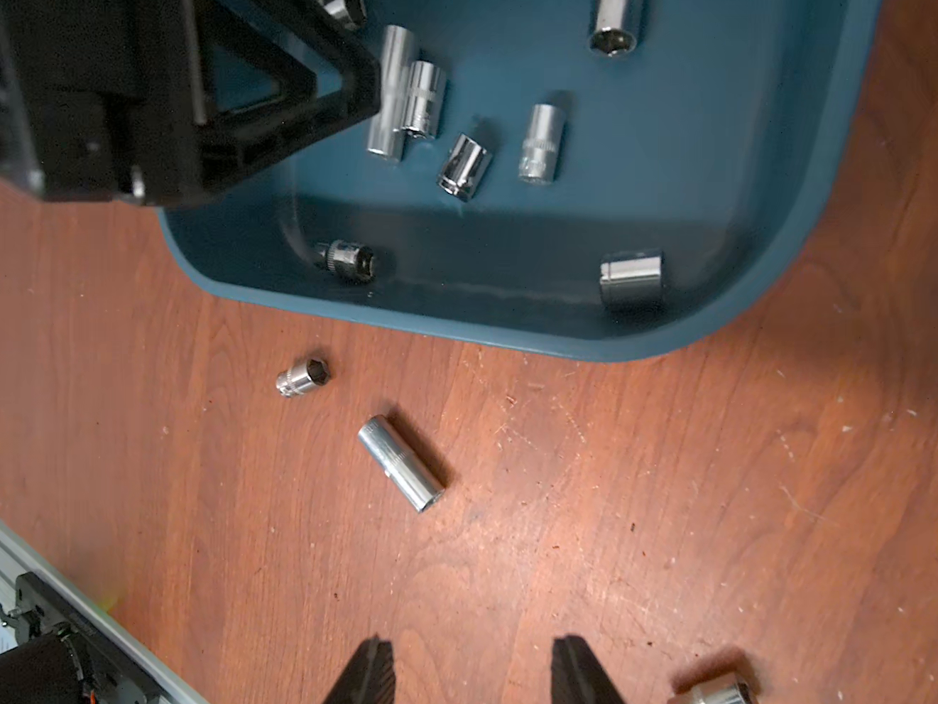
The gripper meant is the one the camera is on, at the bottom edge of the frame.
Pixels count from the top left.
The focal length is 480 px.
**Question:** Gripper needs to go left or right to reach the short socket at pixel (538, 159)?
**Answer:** Right

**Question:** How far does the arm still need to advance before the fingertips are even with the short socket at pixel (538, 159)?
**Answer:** About 0.141 m

